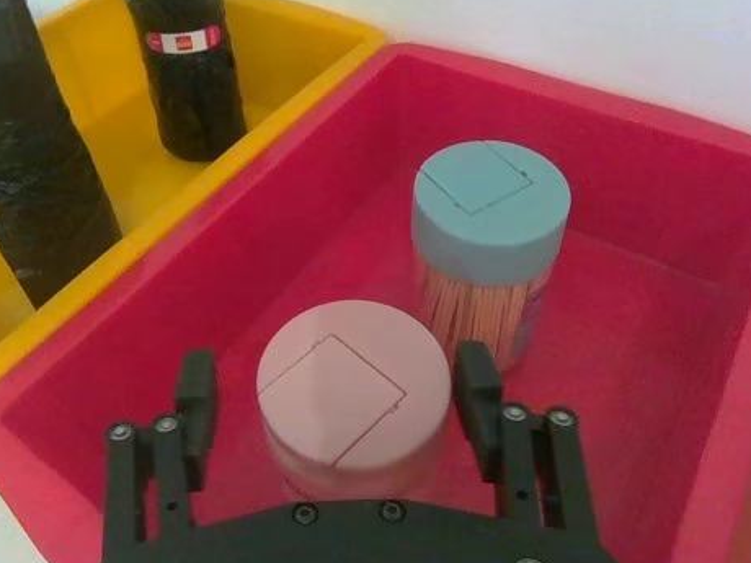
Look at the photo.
<question>Find the true width of the pink jar.</question>
<answer>Approx. 4.8 cm.</answer>
<question>What distance separates the pink jar from the camera?</question>
<answer>Approx. 15.5 cm.</answer>
